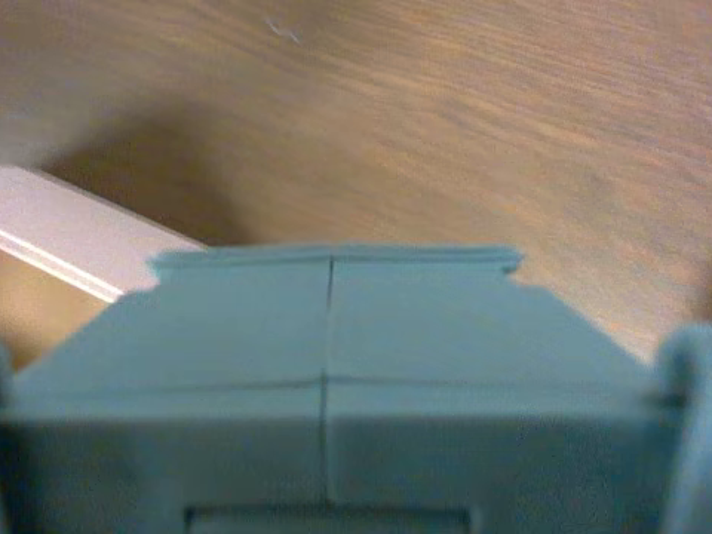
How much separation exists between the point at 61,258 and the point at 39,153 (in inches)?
6.12

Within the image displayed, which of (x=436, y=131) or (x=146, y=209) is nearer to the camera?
(x=436, y=131)

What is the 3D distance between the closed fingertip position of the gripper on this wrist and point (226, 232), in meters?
0.20

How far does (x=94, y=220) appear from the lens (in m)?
0.25

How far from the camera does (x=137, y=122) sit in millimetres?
280

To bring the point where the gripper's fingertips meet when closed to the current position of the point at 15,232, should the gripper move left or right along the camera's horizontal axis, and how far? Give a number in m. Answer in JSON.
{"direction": "left", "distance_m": 0.140}

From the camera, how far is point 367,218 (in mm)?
259

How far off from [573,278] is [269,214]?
0.16 m

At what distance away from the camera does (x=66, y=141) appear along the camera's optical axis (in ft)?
0.96

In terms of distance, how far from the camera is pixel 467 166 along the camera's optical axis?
0.24 metres

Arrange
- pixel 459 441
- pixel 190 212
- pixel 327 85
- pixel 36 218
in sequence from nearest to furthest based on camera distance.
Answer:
pixel 459 441
pixel 36 218
pixel 327 85
pixel 190 212

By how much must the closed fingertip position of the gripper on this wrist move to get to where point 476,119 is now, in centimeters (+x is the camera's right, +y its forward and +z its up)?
(6.6, 14.7, 10.8)

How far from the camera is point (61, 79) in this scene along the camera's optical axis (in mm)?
287

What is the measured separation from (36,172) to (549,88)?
30.9 centimetres

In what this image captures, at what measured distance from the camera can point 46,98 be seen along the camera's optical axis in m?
0.29

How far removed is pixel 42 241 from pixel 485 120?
0.21 metres

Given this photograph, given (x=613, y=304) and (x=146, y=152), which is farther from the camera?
(x=146, y=152)

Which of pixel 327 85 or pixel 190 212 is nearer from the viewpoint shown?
pixel 327 85

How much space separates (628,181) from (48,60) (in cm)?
33.8

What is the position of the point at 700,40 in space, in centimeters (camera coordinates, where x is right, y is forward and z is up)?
(15.1, 22.1, 10.0)

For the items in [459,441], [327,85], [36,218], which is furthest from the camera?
[327,85]

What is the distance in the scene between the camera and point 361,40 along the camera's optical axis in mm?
248

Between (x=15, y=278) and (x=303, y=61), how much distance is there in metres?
0.24

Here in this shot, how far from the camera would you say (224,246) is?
0.28 m

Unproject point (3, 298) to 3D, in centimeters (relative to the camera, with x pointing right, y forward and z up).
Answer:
(-23.9, 30.8, -2.2)

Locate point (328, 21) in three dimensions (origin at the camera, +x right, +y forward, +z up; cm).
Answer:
(-1.5, 25.1, 12.9)

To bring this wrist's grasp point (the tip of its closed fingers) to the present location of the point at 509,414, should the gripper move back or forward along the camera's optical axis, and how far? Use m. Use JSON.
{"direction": "back", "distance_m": 0.040}
